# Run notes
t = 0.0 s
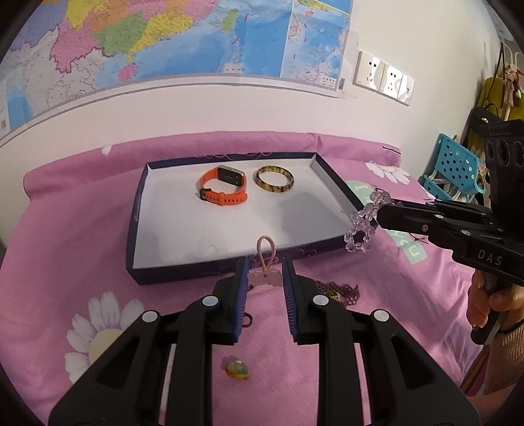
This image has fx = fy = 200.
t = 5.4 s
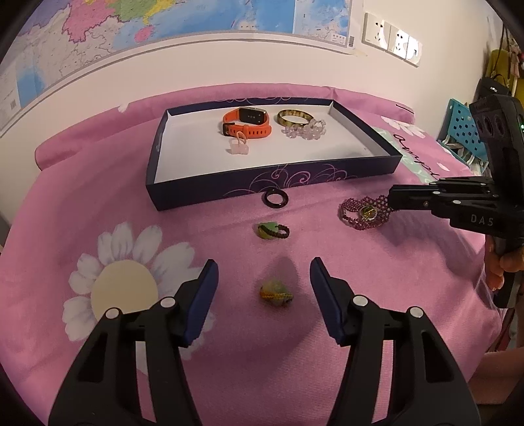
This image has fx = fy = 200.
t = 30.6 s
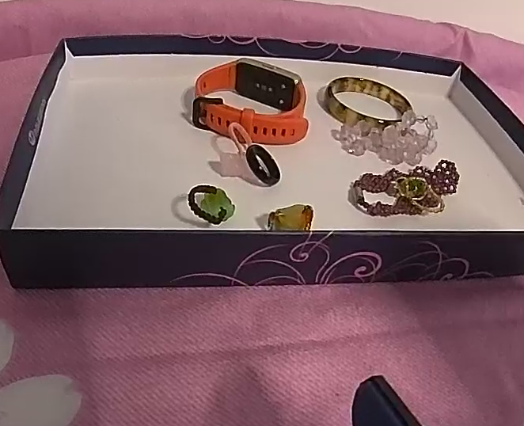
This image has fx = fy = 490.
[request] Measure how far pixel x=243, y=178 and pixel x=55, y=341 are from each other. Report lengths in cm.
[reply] 12.3 centimeters.
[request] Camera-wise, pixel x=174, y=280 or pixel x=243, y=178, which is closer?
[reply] Pixel x=174, y=280.
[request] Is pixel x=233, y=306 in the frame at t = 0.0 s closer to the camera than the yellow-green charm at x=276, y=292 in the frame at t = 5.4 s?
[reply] Yes.
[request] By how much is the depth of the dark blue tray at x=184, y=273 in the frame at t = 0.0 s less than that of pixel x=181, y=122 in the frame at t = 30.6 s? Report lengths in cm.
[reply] 9.9 centimeters.
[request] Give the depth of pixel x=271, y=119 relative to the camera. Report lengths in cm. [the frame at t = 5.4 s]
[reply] 29.1 centimeters.
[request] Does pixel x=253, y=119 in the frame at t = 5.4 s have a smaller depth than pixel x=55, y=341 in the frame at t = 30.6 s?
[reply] No.
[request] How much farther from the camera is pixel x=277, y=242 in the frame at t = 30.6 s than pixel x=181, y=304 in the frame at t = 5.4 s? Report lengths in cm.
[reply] 10.1 centimeters.
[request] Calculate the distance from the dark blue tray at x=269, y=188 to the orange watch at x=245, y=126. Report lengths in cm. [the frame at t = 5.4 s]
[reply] 10.0 centimeters.
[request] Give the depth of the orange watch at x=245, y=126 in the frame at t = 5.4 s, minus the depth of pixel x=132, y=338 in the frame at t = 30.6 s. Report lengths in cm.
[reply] 7.1 centimeters.
